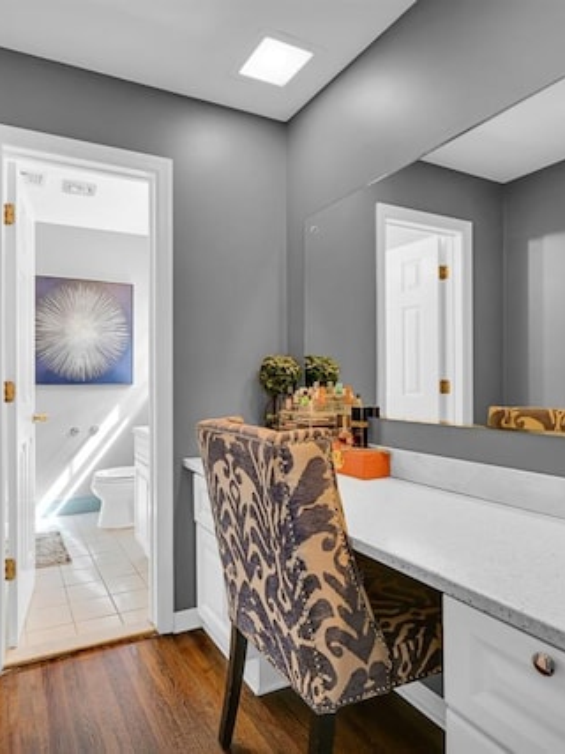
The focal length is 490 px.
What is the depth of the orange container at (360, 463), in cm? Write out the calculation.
Opposite edges: (336, 461), (390, 463)
Actual size ≈ 20.7 cm
Size in pixels = √((390 - 336)² + (463 - 461)²) = 54 px
Distance = focal length · actual size / size in pixels = 490 · 20.7 / 54 = 187.8 cm
